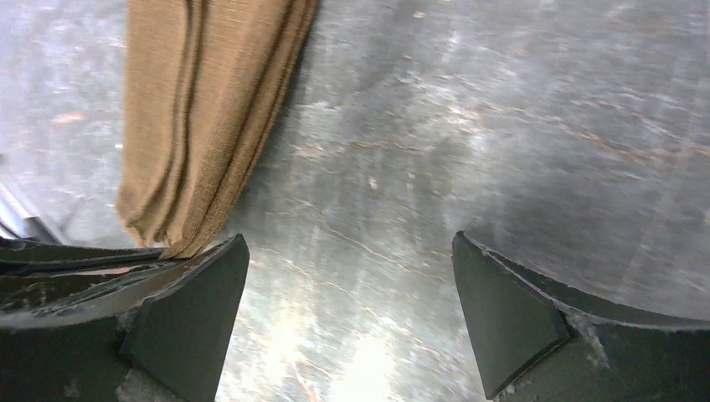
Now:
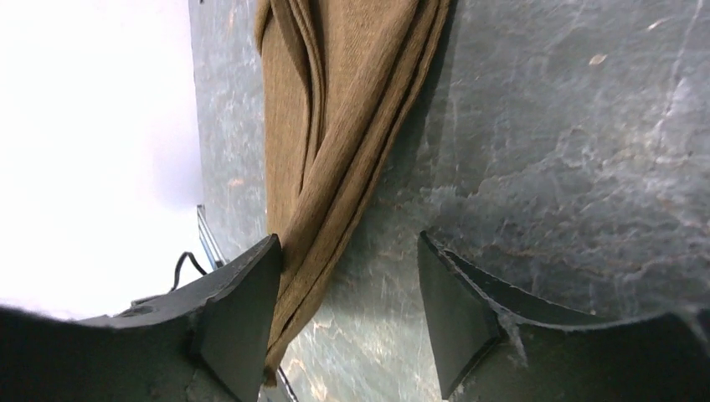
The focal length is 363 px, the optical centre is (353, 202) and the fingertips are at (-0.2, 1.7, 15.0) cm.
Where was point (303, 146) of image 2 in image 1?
[178, 62]
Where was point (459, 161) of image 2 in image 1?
[329, 81]
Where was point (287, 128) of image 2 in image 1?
[157, 45]
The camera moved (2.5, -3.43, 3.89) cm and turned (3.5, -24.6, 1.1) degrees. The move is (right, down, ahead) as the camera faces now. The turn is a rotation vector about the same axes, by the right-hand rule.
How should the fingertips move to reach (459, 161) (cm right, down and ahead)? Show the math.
Same point in image 1: (329, 81)
Lens distortion: small
With the camera's turn undone = (329, 81) rotated by (-3.5, 24.6, -1.1) degrees = (488, 97)
Shift in y = 97 - 161 = -64 px
Pixels from centre = 97 - 202 = -105 px
Depth = (focal length * move down - pixels from centre * move ahead) / shift = (363 * (-3.43) - (-105) * 3.89) / (-64) = (-1245.09 - (-408.45)) / (-64) = -836.64 / (-64) = 13.1 cm
Right of the camera = (x - centre x) * depth / focal length = (459 - 353) * 13.1 / 363 = 3.8 cm
Down from the camera = (y - centre y) * depth / focal length = (161 - 202) * 13.1 / 363 = -1.5 cm
Offset = (right, down, depth) - fingertips = (3.8, -1.5, 13.1) - (-0.2, 1.7, 15.0) = (4.0, -3.2, -1.9) cm
If I closed now, would that point be between the fingertips? no
